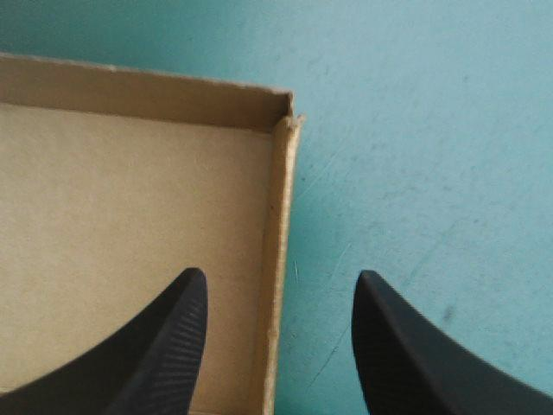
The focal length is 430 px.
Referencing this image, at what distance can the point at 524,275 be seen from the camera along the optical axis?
10.08 inches

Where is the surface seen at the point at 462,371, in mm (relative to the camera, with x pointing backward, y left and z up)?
(-73, -32, -31)

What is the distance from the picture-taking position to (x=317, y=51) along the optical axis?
26.1cm

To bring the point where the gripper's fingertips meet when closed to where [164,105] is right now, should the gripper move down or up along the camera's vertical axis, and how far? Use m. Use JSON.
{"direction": "up", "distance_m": 0.076}

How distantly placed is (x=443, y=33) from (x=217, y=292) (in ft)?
0.68

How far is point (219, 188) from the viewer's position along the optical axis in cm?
25.7

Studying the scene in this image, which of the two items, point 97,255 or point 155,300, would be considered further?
point 97,255

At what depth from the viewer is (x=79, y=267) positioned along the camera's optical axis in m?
0.26

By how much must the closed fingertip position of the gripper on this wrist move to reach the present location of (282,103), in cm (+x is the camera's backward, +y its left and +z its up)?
(-8.9, -0.2, 7.4)

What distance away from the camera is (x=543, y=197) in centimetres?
25.7

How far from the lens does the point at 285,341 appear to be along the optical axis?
0.26m

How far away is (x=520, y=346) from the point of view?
0.838 feet

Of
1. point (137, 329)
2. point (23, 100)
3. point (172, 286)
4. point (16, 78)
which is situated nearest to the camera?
point (137, 329)

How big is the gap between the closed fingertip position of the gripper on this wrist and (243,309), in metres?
0.14

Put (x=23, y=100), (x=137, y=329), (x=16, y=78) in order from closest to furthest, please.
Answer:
1. (x=137, y=329)
2. (x=16, y=78)
3. (x=23, y=100)

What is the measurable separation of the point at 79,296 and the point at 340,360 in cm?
16.0

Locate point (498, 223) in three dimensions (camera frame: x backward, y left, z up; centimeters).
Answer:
(-25.7, -13.3, -2.2)

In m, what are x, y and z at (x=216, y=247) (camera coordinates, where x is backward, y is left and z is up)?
(-0.256, 0.035, -0.036)

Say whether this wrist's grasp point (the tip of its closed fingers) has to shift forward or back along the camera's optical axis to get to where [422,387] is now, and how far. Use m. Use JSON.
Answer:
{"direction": "back", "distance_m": 0.051}

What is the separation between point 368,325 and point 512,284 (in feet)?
0.64

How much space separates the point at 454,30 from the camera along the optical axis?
261 millimetres

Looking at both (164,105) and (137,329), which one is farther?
(164,105)

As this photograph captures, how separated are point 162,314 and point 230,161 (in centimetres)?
17.0

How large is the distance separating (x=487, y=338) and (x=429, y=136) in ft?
0.41

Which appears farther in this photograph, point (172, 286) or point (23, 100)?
point (23, 100)

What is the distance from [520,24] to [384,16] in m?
0.08

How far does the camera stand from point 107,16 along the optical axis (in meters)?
0.26
